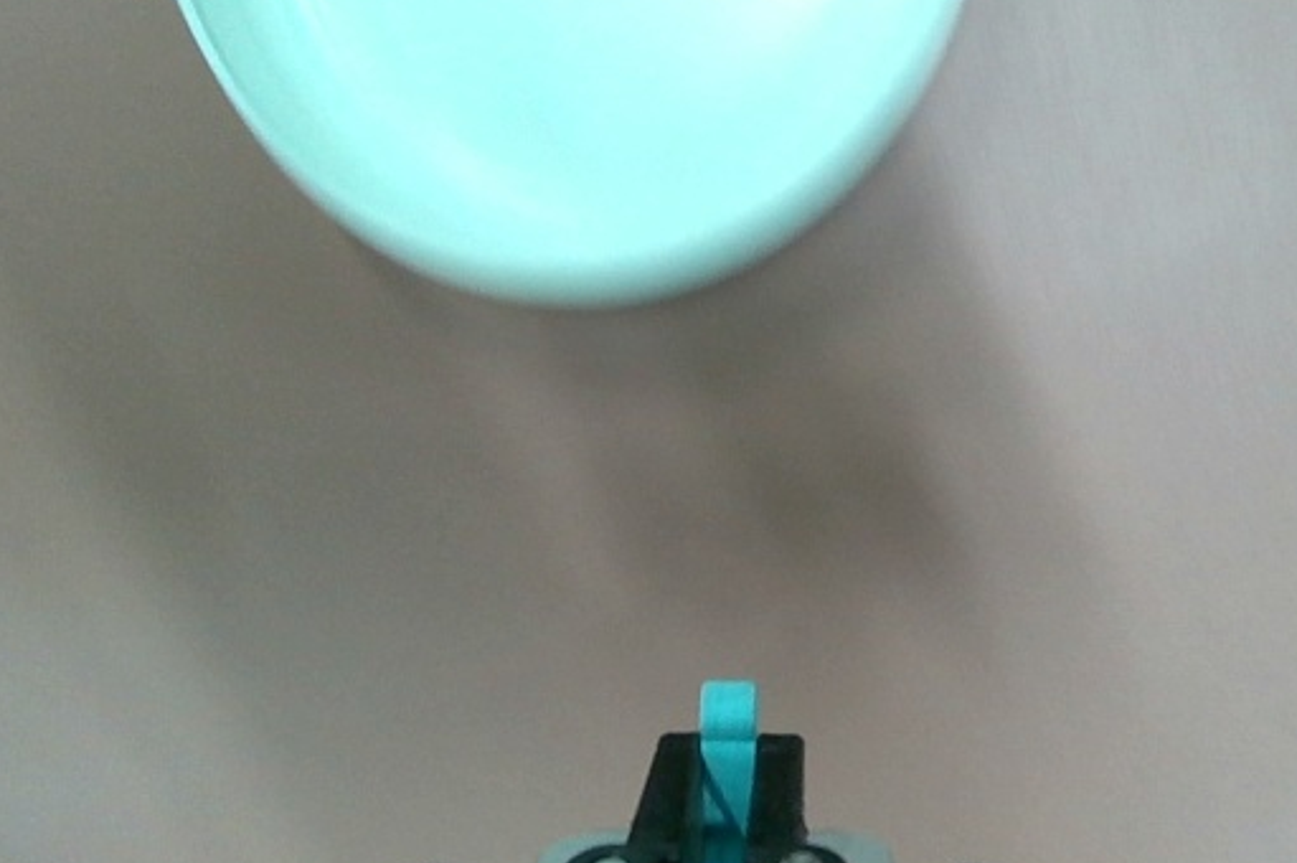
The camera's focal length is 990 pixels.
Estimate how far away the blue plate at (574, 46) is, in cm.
23.9
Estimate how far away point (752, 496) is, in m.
0.269
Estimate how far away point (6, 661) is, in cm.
32.2
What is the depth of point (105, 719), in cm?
32.2
